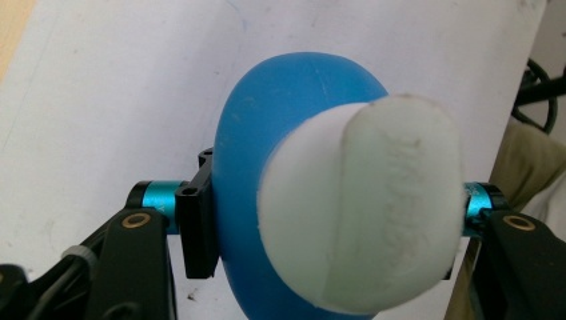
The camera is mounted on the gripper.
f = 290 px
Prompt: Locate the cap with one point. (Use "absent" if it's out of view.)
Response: (363,206)

